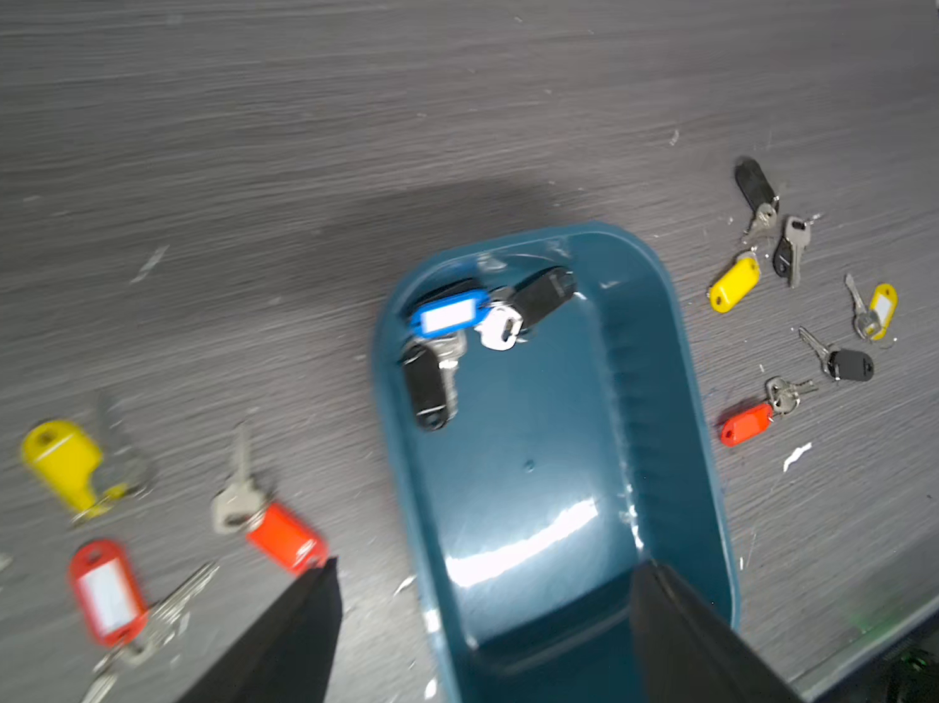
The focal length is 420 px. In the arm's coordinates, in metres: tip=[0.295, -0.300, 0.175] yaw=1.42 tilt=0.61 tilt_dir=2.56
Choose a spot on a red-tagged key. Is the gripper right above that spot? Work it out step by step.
Red-tagged key: pixel (103, 586)
Going straight down, the gripper lands at: (415, 493)
Offset right in the image ≈ -0.143 m
Offset up in the image ≈ -0.047 m
Image right, in the arm's axes = (cos(yaw), sin(yaw)) = (cos(1.42), sin(1.42)) = (0.150, 0.989)
Image up, in the arm's axes = (-sin(yaw), cos(yaw)) = (-0.989, 0.150)
Move = offset right · image right + offset up · image up = -0.143 · (0.150, 0.989) + (-0.047) · (-0.989, 0.150) = (0.025, -0.148) m
Goal = tip + move = (0.295, -0.300) + (0.025, -0.148) = (0.320, -0.448) m
Distance to move = √(0.025² + (-0.148)²) = 0.150 m
Lined up (within 0.02 m)? 0.150 ≥ 0.02, so no
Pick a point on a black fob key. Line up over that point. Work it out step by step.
Black fob key: pixel (549, 290)
Going straight down, the gripper lands at: (415, 493)
Offset right in the image ≈ 0.088 m
Offset up in the image ≈ 0.100 m
Image right, in the arm's axes = (cos(yaw), sin(yaw)) = (cos(1.42), sin(1.42)) = (0.150, 0.989)
Image up, in the arm's axes = (-sin(yaw), cos(yaw)) = (-0.989, 0.150)
Move = offset right · image right + offset up · image up = 0.088 · (0.150, 0.989) + 0.100 · (-0.989, 0.150) = (-0.086, 0.102) m
Goal = tip + move = (0.295, -0.300) + (-0.086, 0.102) = (0.209, -0.198) m
Distance to move = √((-0.086)² + 0.102²) = 0.133 m
Lined up already (within 0.02 m)? 0.133 ≥ 0.02, so no
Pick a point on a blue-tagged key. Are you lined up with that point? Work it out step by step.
Blue-tagged key: pixel (452, 313)
Going straight down, the gripper lands at: (415, 493)
Offset right in the image ≈ 0.024 m
Offset up in the image ≈ 0.082 m
Image right, in the arm's axes = (cos(yaw), sin(yaw)) = (cos(1.42), sin(1.42)) = (0.150, 0.989)
Image up, in the arm's axes = (-sin(yaw), cos(yaw)) = (-0.989, 0.150)
Move = offset right · image right + offset up · image up = 0.024 · (0.150, 0.989) + 0.082 · (-0.989, 0.150) = (-0.077, 0.036) m
Goal = tip + move = (0.295, -0.300) + (-0.077, 0.036) = (0.218, -0.264) m
Distance to move = √((-0.077)² + 0.036²) = 0.085 m
Lined up (within 0.02 m)? 0.085 ≥ 0.02, so no
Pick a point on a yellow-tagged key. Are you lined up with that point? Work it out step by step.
Yellow-tagged key: pixel (742, 276)
Going straight down, the gripper lands at: (415, 493)
Offset right in the image ≈ 0.252 m
Offset up in the image ≈ 0.121 m
Image right, in the arm's axes = (cos(yaw), sin(yaw)) = (cos(1.42), sin(1.42)) = (0.150, 0.989)
Image up, in the arm's axes = (-sin(yaw), cos(yaw)) = (-0.989, 0.150)
Move = offset right · image right + offset up · image up = 0.252 · (0.150, 0.989) + 0.121 · (-0.989, 0.150) = (-0.082, 0.267) m
Goal = tip + move = (0.295, -0.300) + (-0.082, 0.267) = (0.213, -0.033) m
Distance to move = √((-0.082)² + 0.267²) = 0.279 m
Lined up (within 0.02 m)? 0.279 ≥ 0.02, so no
